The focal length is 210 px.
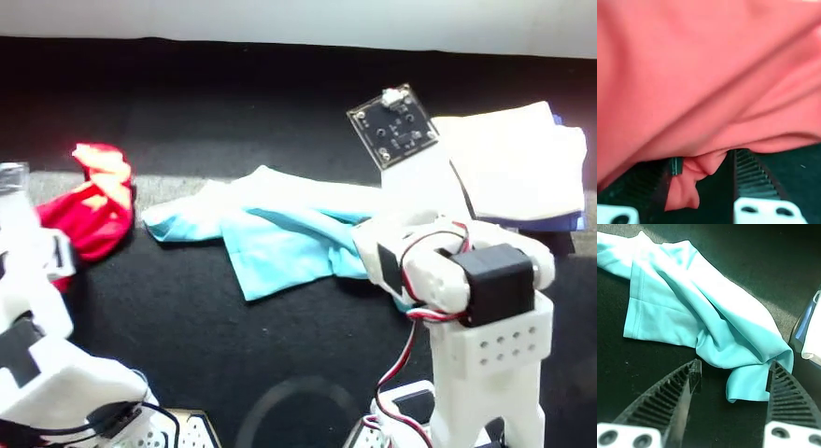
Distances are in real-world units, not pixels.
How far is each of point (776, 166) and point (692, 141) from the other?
5.0cm

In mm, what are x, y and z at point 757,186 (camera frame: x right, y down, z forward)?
(20, 30, 89)

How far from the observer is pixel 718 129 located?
102 mm

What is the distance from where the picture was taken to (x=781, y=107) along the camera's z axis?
10.7 centimetres

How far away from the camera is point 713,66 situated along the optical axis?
9.3 centimetres

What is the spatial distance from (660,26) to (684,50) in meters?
0.015

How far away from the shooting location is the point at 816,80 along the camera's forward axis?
0.342 feet

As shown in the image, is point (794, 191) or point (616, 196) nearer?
point (616, 196)

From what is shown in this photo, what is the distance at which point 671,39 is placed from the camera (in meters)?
0.094

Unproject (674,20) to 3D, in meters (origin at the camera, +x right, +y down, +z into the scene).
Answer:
(-0.016, -0.041, 0.094)

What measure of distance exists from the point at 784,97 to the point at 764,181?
4.0cm

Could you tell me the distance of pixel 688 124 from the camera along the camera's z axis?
0.097m

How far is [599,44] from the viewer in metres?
0.097

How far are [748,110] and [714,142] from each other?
0.88 inches

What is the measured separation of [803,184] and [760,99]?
0.054m

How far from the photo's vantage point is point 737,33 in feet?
0.313

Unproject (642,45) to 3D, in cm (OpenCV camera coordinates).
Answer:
(-3.0, -3.0, 9.2)

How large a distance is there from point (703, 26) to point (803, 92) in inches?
2.22

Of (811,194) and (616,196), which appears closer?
(616,196)

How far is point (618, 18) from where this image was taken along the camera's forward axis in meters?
0.092
